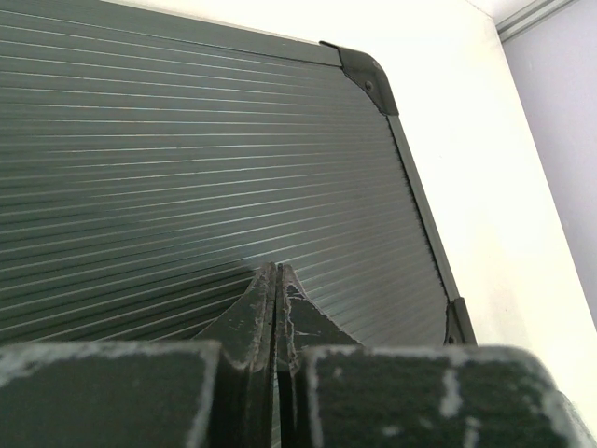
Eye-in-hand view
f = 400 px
* **the point at (582, 256) z-depth:** 71.2 cm
* **the point at (111, 262) z-depth:** 12.5 cm
* **the point at (553, 143) z-depth:** 74.0 cm
* **the point at (328, 233) z-depth:** 19.2 cm
* **the point at (588, 194) z-depth:** 70.5 cm
* **the point at (152, 321) z-depth:** 12.8 cm
* **lens-to-point at (470, 207) distance:** 48.5 cm
